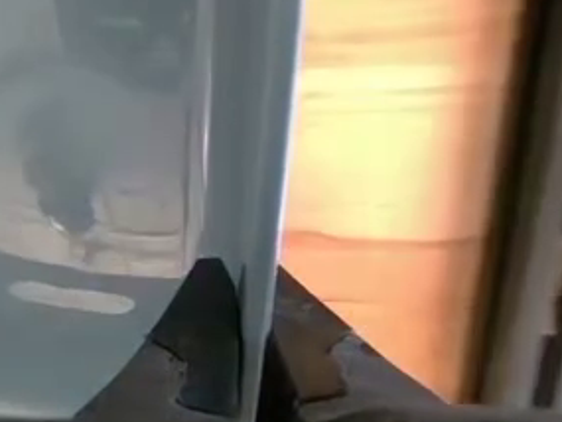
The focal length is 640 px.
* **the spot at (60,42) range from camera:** 0.134m
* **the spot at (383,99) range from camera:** 0.148m
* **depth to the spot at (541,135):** 0.150m
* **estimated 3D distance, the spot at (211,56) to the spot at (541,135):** 0.073m
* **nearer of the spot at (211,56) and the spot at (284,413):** The spot at (284,413)
